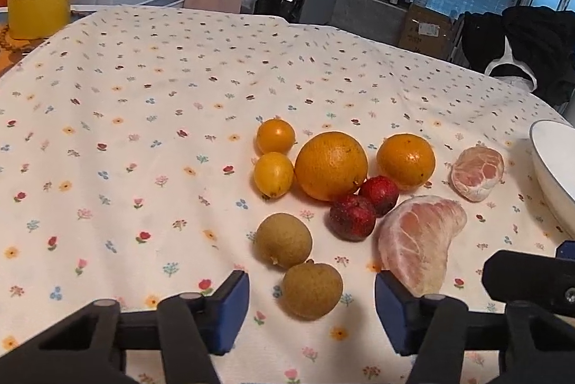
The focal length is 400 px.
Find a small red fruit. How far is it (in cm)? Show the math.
Pixel: (351, 217)
Opposite edges: (328, 212), (375, 222)
Size in the image = √((375 − 328)² + (222 − 212)²) = 48 px
True size ≈ 2.7 cm
Distance = focal length × true size ÷ size in the image = 400 × 2.7 ÷ 48 = 22.5 cm
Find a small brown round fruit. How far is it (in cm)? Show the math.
Pixel: (313, 286)
Opposite edges: (281, 283), (340, 297)
Size in the image = √((340 − 281)² + (297 − 283)²) = 61 px
True size ≈ 2.7 cm
Distance = focal length × true size ÷ size in the image = 400 × 2.7 ÷ 61 = 17.7 cm
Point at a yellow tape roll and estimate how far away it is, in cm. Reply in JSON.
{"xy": [40, 7], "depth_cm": 31.7}
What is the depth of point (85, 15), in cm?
39.9
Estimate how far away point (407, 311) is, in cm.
10.6
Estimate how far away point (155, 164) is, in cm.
22.5
